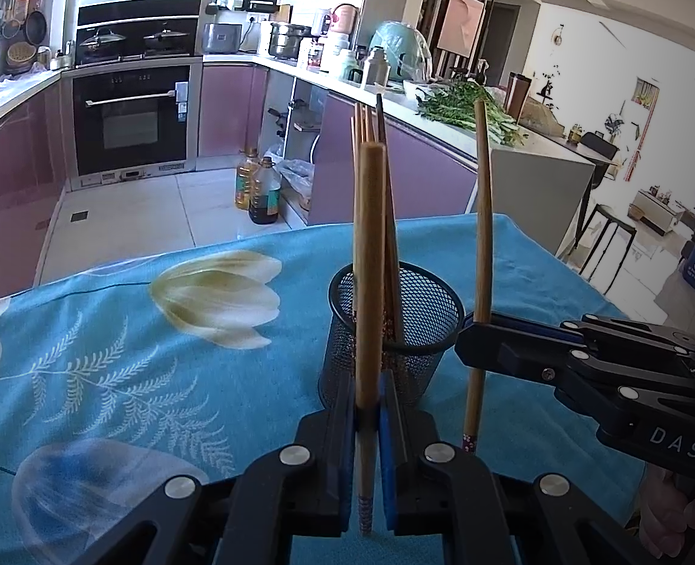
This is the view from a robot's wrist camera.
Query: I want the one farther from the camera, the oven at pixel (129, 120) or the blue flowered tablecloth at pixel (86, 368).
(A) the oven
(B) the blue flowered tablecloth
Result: A
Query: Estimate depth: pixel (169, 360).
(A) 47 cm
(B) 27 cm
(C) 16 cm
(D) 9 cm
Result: B
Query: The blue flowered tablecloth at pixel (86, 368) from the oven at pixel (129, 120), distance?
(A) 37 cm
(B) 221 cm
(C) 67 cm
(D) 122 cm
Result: B
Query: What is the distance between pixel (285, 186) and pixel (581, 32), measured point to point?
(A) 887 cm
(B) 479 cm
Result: B
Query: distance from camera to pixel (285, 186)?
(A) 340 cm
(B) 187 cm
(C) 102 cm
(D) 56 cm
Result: B
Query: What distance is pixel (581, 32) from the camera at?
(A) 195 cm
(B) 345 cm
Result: B
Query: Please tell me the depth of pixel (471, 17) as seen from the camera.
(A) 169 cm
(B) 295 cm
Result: B
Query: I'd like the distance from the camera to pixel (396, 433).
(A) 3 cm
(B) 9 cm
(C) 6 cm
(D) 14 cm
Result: B
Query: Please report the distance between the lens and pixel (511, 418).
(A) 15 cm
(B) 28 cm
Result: B
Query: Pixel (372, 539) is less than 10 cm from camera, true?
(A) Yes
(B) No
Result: B
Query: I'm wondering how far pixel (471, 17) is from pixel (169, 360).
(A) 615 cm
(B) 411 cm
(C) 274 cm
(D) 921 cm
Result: B
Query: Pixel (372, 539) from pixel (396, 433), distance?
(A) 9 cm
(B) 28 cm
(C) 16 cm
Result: C
